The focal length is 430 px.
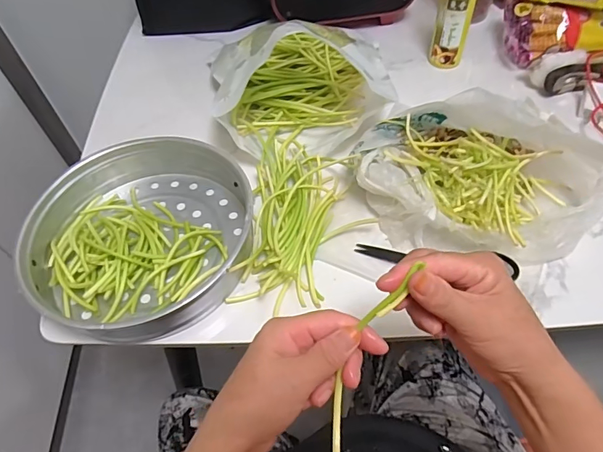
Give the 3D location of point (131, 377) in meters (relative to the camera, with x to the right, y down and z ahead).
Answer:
(-0.494, 0.440, 1.252)

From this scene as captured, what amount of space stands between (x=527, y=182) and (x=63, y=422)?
119.9 cm

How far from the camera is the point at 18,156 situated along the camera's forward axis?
104.9 cm

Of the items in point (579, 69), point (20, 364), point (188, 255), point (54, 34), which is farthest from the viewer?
point (54, 34)

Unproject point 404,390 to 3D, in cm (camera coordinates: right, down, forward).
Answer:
(14.2, 22.8, 59.9)

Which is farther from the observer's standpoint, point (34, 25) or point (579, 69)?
point (34, 25)

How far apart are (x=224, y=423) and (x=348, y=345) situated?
3.62 inches

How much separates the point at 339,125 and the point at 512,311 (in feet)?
1.347

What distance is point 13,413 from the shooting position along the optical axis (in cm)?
93.5

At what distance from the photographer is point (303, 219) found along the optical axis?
0.521m

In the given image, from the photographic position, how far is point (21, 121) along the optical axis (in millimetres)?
1078

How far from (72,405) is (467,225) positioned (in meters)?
1.146

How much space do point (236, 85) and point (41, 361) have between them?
2.825 feet

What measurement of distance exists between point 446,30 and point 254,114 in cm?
32.3

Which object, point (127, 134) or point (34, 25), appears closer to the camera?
point (127, 134)

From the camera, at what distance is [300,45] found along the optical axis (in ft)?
2.131

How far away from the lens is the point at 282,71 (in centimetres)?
64.7

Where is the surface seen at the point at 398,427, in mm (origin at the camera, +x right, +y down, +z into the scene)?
(98, 203, 435)

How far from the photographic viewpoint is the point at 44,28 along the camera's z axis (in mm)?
1073

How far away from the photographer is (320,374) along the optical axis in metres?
0.277

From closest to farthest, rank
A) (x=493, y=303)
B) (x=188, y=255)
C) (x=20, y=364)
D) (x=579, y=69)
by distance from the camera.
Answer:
1. (x=493, y=303)
2. (x=188, y=255)
3. (x=579, y=69)
4. (x=20, y=364)

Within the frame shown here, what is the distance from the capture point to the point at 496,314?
0.883ft

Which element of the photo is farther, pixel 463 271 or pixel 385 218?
pixel 385 218
